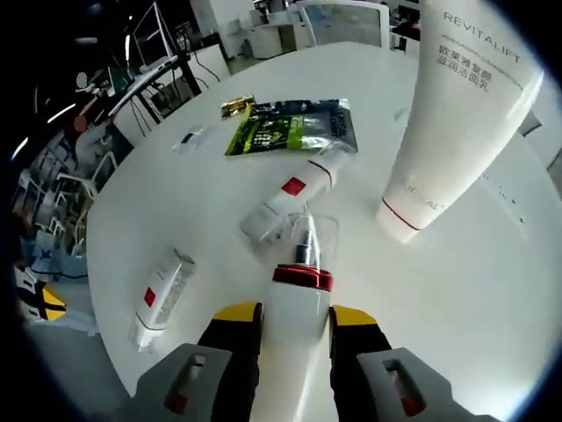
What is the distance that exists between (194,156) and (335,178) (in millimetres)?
199

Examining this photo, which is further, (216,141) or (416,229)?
(216,141)

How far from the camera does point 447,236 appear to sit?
134mm

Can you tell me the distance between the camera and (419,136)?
0.066 m

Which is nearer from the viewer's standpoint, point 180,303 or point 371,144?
point 180,303

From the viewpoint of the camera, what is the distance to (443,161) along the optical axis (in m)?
0.062

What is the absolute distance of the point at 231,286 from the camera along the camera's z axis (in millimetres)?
144

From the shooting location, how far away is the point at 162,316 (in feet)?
0.396

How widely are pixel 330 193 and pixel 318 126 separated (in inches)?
4.05

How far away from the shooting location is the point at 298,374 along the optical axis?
0.082 meters

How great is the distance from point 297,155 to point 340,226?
0.094 metres

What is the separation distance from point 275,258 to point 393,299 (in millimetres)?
103

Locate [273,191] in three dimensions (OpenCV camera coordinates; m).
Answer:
(-0.019, -0.029, 0.179)

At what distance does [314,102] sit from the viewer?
0.237 metres

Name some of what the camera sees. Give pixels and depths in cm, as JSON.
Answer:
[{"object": "red-collared bottle", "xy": [297, 303], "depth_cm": 8.8}]

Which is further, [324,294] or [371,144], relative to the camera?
[371,144]

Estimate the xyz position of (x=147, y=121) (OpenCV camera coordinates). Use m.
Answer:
(-1.256, -0.856, 1.063)

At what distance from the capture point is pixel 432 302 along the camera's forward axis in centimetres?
11.3
